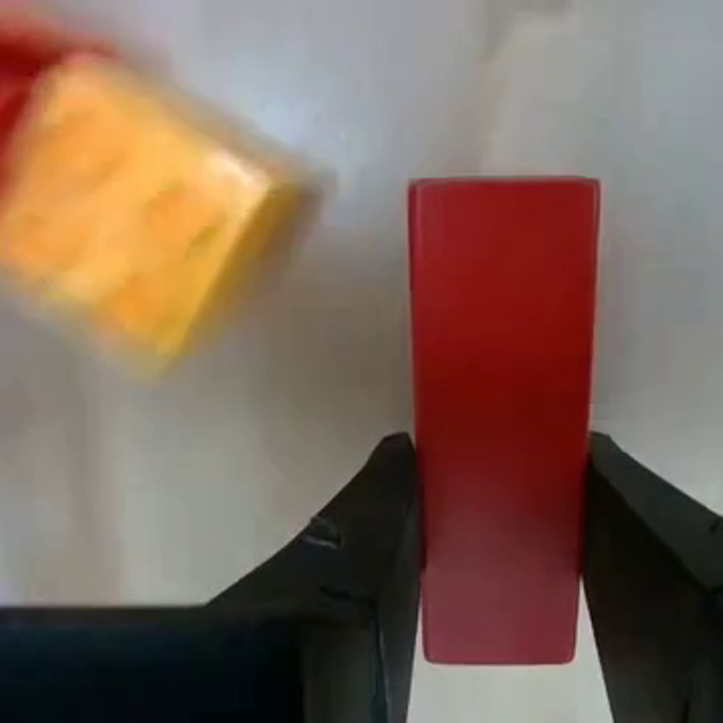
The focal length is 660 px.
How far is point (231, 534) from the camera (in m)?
0.133
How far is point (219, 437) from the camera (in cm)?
12.7
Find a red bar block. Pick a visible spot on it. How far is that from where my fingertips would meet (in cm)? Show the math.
Where the fingertips would meet: pixel (508, 471), depth ≈ 10.9 cm
Red bar block: pixel (499, 231), depth ≈ 8.4 cm
Ahead = object depth − fingertip depth = 8.4 − 10.9 = -2.5 cm
Right of the fingertips ≈ -0.3 cm
Down from the fingertips ≈ -3.5 cm
Straight-line distance = √(ahead² + right² + down²) = √((-2.5)² + (-0.3)² + (-3.5)²) = 4.3 cm
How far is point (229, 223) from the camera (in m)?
0.094
